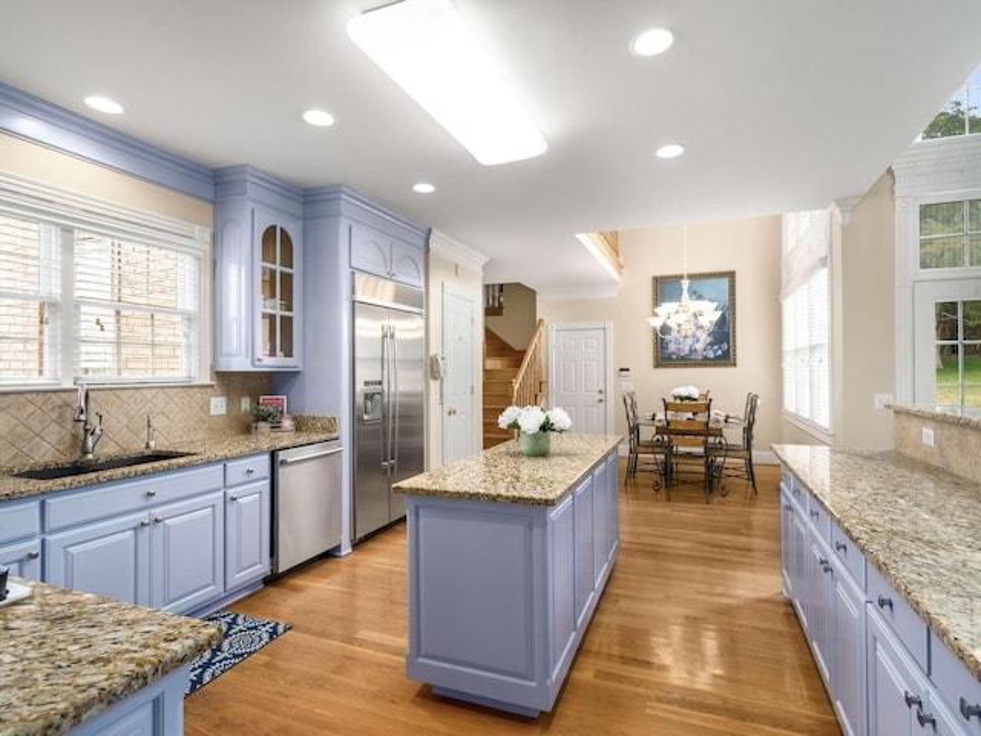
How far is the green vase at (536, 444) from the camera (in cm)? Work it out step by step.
Edge pixels: (518, 444), (550, 444)
True span ≈ 17.5 cm
Span in the image = 550 − 518 = 32 px
Focal length ≈ 530 px
Distance from the camera = focal length × true span / span in the image = 530 × 17.5 / 32 = 289.8 cm
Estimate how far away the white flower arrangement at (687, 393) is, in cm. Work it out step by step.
Edge pixels: (670, 394), (701, 394)
True span ≈ 36.1 cm
Span in the image = 701 − 670 = 31 px
Distance from the camera = focal length × true span / span in the image = 530 × 36.1 / 31 = 617.2 cm
